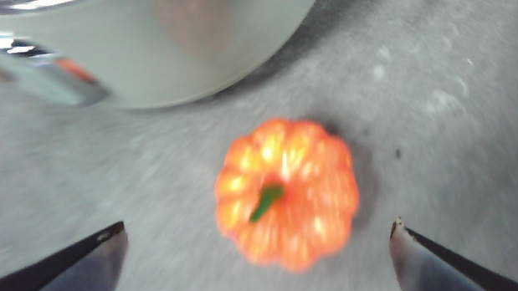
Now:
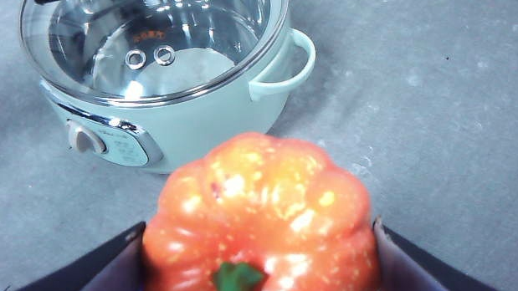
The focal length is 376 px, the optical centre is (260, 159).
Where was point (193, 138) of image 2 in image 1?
[148, 62]
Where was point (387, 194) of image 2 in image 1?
[488, 146]
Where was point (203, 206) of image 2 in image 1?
moved
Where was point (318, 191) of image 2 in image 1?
moved
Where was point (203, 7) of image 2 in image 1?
out of view
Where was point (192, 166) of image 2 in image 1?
moved
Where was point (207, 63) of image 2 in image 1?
out of view
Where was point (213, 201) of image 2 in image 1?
moved
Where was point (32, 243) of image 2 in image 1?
out of view
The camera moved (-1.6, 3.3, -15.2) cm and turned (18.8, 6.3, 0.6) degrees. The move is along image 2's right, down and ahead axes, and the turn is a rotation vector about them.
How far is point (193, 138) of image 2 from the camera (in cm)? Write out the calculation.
In image 1: (148, 62)
Lens distortion: small
Corrected for the turn = (148, 62) rotated by (-18.8, -6.3, -0.6) degrees = (105, 188)
Parallax in x = 105 - 193 = -88 px
Pixels from centre = 105 - 260 = -155 px
Depth = (focal length × move right - pixels from centre × move ahead) / parallax = (376 × (-1.6) - (-155) × (-15.2)) / (-88) = (-601.6 - 2356) / (-88) = -2957.6 / (-88) = 33.6 cm
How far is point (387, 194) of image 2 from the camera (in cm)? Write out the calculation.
In image 1: (488, 146)
Lens distortion: small
Corrected for the turn = (488, 146) rotated by (-18.8, -6.3, -0.6) degrees = (443, 268)
Parallax in y = 268 - 194 = 74 px
Pixels from centre = 268 - 159 = 109 px
Depth = (focal length × move down - pixels from centre × move ahead) / parallax = (376 × 3.3 - 109 × (-15.2)) / 74 = (1240.8 - (-1656.8)) / 74 = 2897.6 / 74 = 39.2 cm
